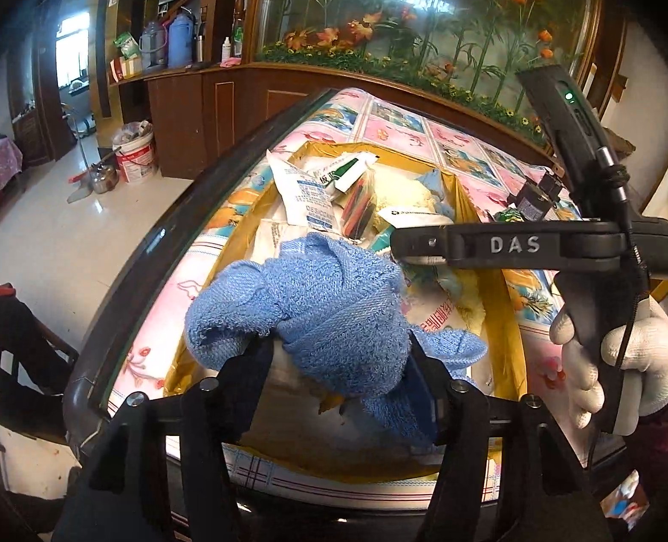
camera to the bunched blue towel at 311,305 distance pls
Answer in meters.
That's 0.092 m.
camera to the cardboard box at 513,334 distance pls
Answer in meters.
That's 0.137 m.
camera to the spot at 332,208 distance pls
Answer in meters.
That's 0.217 m.
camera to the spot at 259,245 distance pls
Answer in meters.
That's 0.173 m.
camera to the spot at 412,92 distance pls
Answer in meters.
That's 1.038 m.
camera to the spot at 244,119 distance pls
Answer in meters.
That's 1.265 m.
